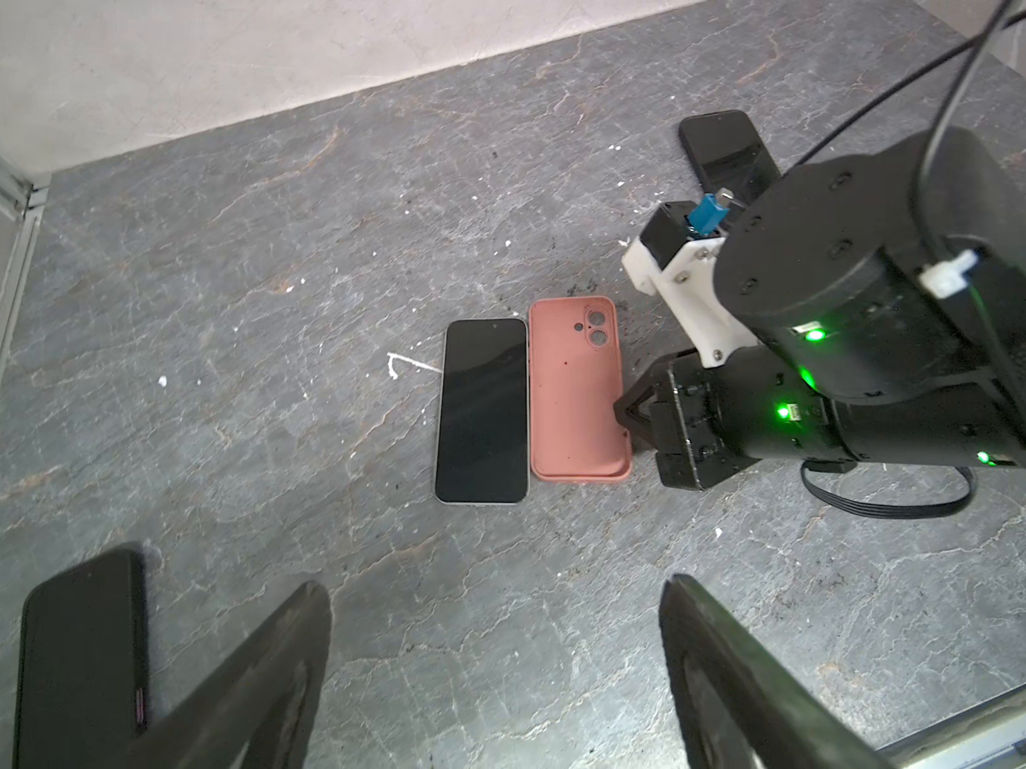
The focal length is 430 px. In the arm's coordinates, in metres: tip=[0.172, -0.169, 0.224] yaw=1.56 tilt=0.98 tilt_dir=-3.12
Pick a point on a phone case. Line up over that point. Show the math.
Phone case: at (576, 399)
Going straight down, the gripper lands at: (504, 623)
Error right in the image ~ 0.061 m
Error up in the image ~ 0.148 m
Image right, in the arm's axes = (cos(yaw), sin(yaw)) = (cos(1.56), sin(1.56)) = (0.011, 1.000)
Image up, in the arm's axes = (-sin(yaw), cos(yaw)) = (-1.000, 0.011)
Move = error right * image right + error up * image up = 0.061 * (0.011, 1.000) + 0.148 * (-1.000, 0.011) = (-0.147, 0.063) m
New position = tip + move = (0.172, -0.169) + (-0.147, 0.063) = (0.025, -0.106) m
Distance to move = sqrt((-0.147)**2 + 0.063**2) = 0.160 m
Lined up before the move (within 0.02 m)? 0.160 >= 0.02, so no
